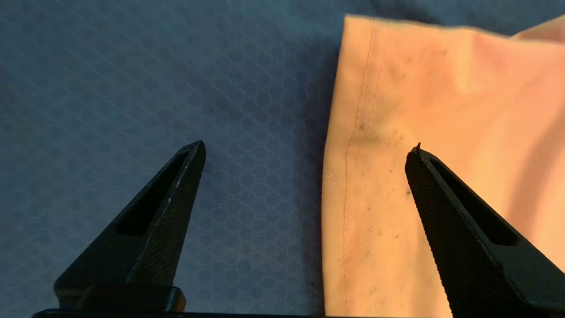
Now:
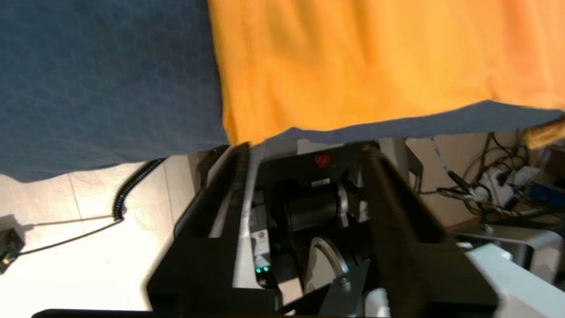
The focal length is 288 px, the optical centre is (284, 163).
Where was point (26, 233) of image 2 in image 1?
out of view
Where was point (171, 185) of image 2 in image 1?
out of view
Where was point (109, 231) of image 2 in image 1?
out of view
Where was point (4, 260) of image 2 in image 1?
out of view
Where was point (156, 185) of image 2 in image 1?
out of view
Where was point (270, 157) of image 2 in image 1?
out of view
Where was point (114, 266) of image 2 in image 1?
out of view
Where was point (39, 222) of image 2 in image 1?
out of view
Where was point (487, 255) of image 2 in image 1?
out of view
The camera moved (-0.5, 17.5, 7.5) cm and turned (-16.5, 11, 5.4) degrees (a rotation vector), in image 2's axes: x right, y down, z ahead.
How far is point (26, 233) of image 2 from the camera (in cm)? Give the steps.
Match in image 1: out of view, so can't triangulate
Depth ≈ 65.2 cm
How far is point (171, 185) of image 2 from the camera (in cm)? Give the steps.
Match in image 1: out of view, so can't triangulate
Depth ≈ 73.9 cm
